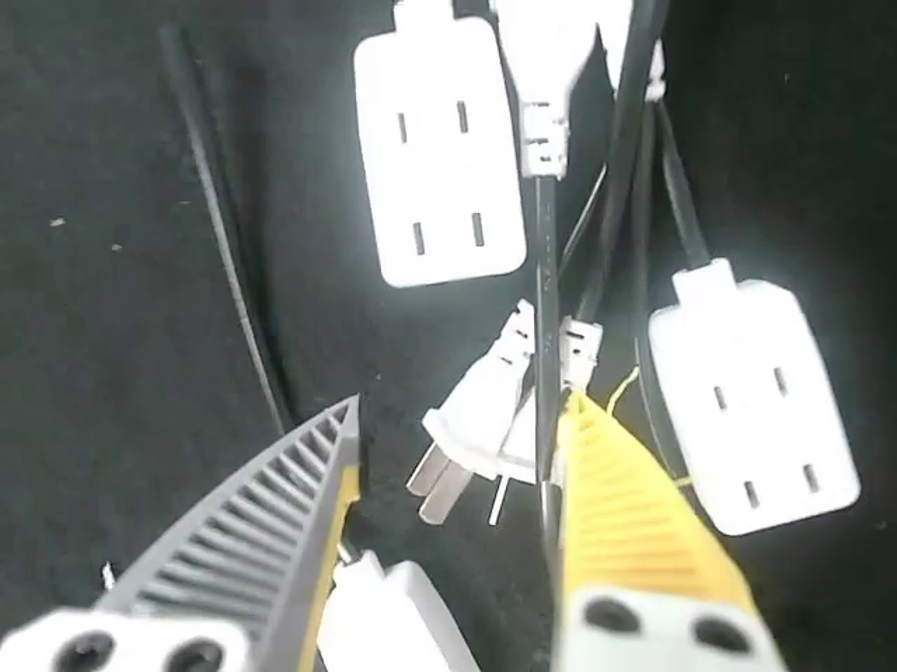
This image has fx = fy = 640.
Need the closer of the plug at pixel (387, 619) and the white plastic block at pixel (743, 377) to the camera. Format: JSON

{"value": "white plastic block"}

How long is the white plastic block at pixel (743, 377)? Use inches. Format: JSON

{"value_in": 2.2}

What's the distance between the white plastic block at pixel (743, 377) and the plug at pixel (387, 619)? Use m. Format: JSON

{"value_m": 0.100}

